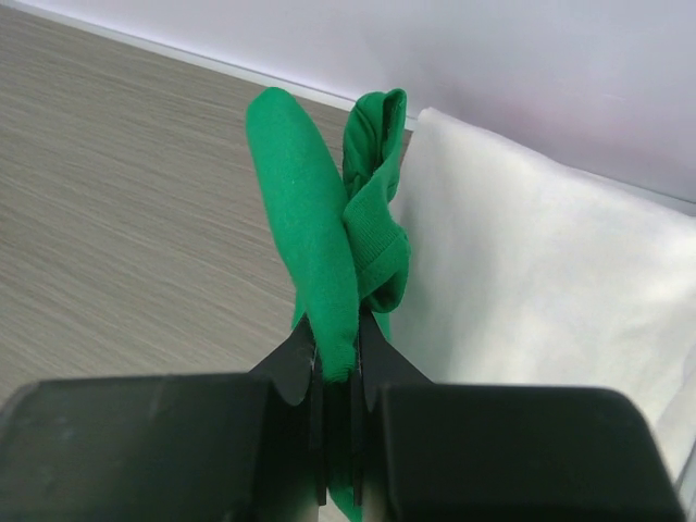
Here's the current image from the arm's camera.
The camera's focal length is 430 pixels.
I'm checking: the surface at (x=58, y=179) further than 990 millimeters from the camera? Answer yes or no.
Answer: No.
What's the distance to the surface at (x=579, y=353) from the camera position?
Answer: Roughly 281 millimeters from the viewpoint.
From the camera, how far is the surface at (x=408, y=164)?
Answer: Looks like 324 millimeters.
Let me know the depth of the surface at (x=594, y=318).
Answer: About 281 millimeters.
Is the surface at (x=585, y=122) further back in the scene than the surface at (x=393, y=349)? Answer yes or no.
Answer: Yes.
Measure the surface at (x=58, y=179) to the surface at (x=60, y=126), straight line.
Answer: I'd say 69 millimeters.
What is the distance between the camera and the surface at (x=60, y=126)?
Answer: 510 millimeters or so.
